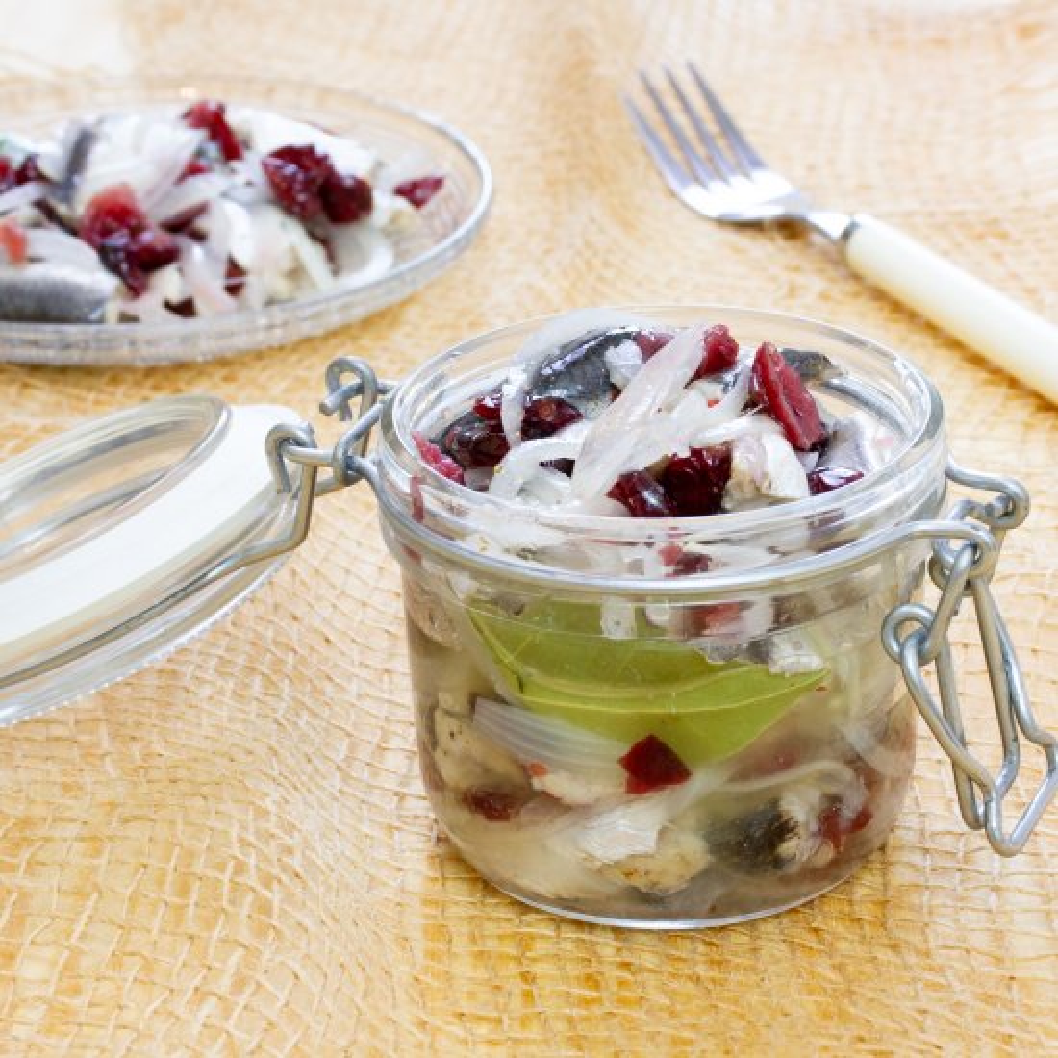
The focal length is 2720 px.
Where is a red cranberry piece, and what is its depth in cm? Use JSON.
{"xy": [785, 399], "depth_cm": 38.2}
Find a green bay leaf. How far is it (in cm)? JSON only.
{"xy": [635, 681], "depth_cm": 36.8}
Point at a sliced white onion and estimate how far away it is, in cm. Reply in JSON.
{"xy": [639, 418], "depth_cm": 37.5}
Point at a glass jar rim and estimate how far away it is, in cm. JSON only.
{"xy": [631, 528], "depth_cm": 35.8}
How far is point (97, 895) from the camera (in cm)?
40.7
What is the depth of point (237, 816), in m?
0.421
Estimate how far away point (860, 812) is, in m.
0.394
